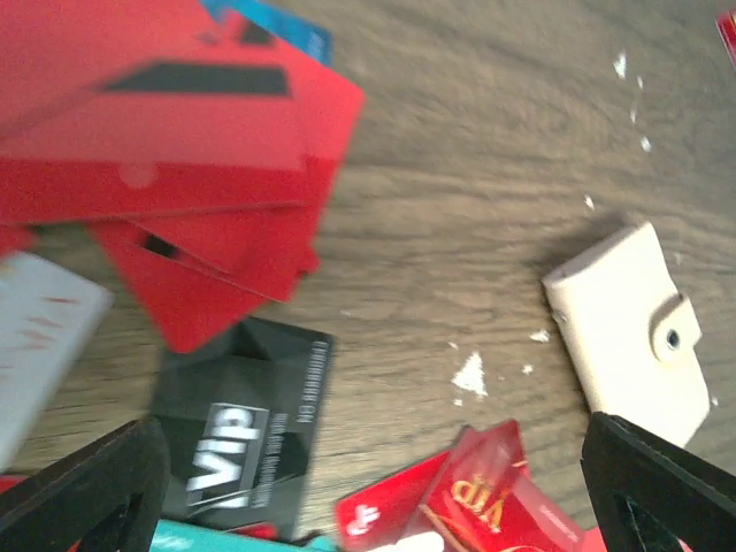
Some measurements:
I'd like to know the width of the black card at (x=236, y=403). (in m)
I'd put it at 0.051m.

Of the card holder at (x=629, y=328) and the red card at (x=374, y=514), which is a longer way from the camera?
The card holder is farther.

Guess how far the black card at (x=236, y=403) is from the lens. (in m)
The depth is 0.140m.

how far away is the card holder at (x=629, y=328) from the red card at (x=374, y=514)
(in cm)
They're about 13.7cm apart.

